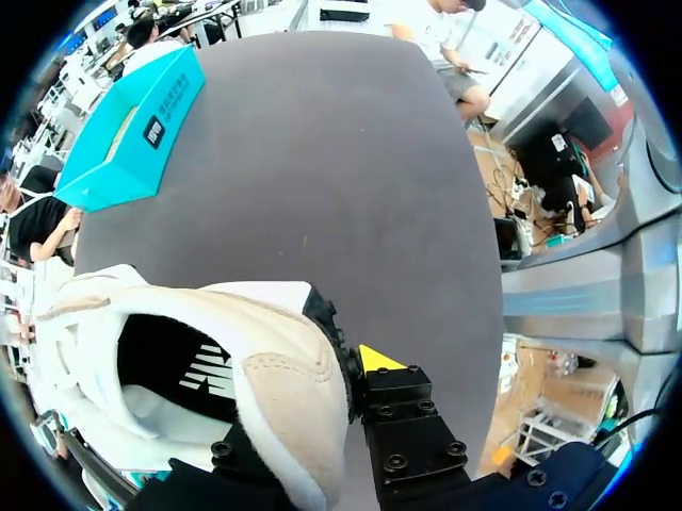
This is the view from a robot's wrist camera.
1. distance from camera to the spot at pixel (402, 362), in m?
0.300 m.
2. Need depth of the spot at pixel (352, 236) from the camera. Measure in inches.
The camera is 12.9 in from the spot at pixel (352, 236).
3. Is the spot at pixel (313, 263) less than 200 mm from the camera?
nope
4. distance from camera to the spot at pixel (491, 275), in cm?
34.0 cm, roughly.
